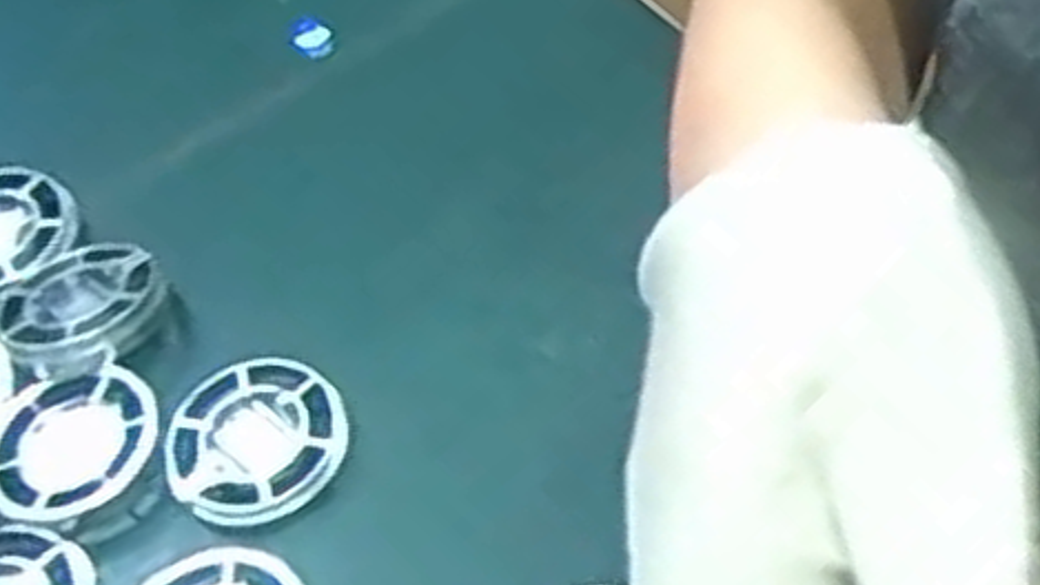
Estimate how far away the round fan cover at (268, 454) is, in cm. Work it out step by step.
Opposite edges: (164, 442), (351, 442)
Real size ≈ 4.2 cm
Size in pixels = 351 - 164 = 187 px
Focal length ≈ 1520 px
Distance from the camera = focal length * real size / size in pixels = 1520 * 4.2 / 187 = 34.1 cm
